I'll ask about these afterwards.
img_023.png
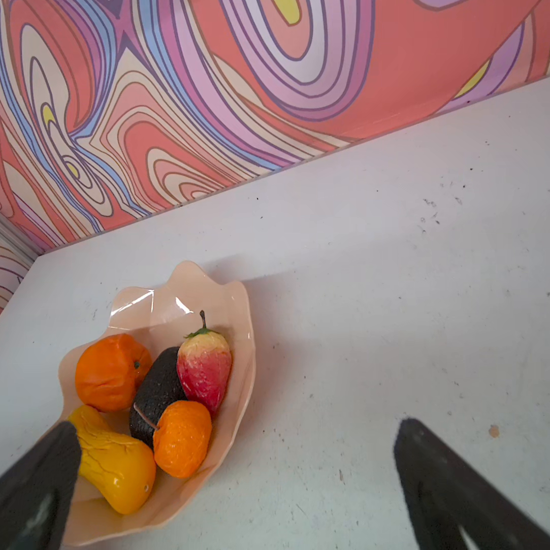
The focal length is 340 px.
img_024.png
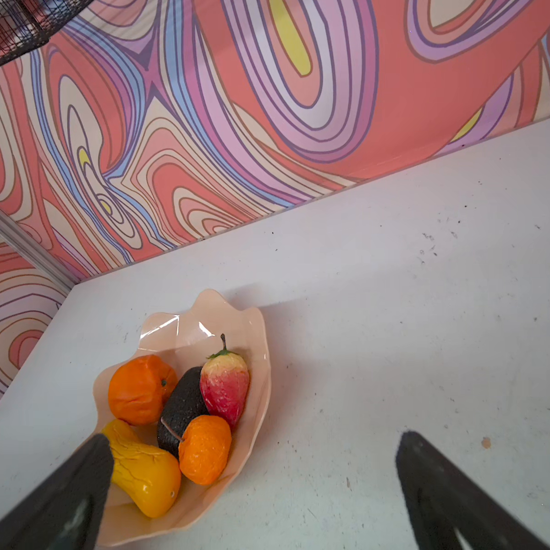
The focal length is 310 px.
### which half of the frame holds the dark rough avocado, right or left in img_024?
Left

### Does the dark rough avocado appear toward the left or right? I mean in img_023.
Left

